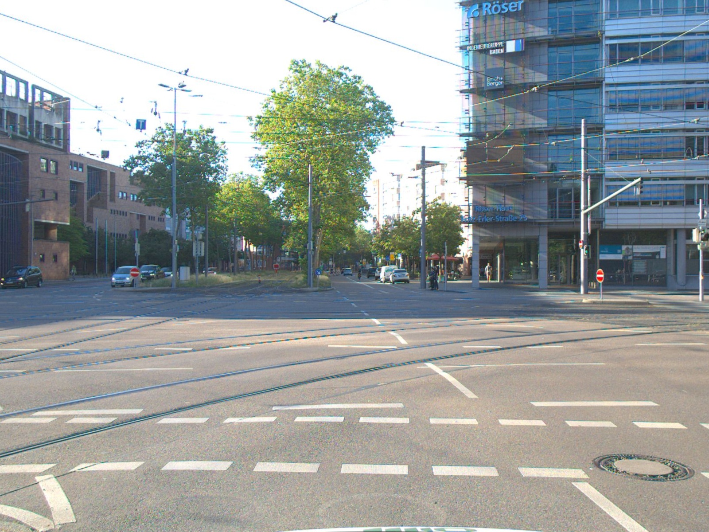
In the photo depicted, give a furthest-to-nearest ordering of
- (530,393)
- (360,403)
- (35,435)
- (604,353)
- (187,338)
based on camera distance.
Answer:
(187,338), (604,353), (530,393), (360,403), (35,435)

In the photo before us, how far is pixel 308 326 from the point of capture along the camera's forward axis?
20050 mm

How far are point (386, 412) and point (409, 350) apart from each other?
608 centimetres

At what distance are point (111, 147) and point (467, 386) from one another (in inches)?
750

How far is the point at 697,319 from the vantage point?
871 inches

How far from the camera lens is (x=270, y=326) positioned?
19834 mm

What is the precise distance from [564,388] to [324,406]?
327 cm

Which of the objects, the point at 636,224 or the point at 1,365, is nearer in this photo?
the point at 1,365

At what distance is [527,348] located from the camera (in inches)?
566

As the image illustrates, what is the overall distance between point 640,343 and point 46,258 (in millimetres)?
75714

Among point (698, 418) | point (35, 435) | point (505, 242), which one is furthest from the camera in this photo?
point (505, 242)

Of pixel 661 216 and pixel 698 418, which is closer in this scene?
pixel 698 418

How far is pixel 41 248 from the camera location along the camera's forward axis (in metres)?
78.3

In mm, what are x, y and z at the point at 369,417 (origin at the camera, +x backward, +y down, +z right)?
(-7732, 1556, 162)

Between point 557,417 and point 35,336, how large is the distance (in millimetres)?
13791

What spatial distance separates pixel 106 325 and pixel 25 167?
6293cm

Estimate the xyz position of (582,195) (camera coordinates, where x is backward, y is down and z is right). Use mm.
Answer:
(-49317, -4711, 15915)

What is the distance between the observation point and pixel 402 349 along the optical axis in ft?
46.9

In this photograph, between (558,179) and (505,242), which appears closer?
(558,179)

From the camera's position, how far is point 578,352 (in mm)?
13225

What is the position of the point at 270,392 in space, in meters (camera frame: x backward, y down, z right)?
(-9.36, 1.56, -1.09)

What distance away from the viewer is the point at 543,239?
53.7 metres

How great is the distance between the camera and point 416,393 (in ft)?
29.8
